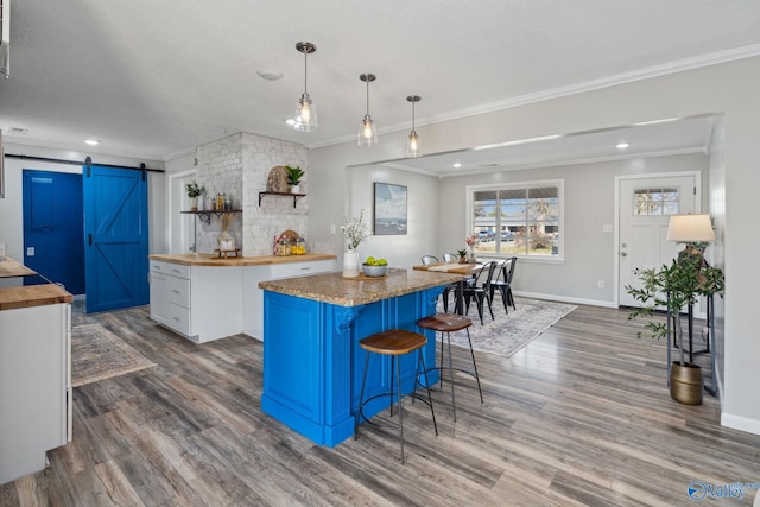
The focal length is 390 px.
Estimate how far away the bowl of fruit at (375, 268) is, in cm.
293.2
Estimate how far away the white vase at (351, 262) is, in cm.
286.1
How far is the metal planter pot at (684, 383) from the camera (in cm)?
288.5
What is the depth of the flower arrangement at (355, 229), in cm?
278.7
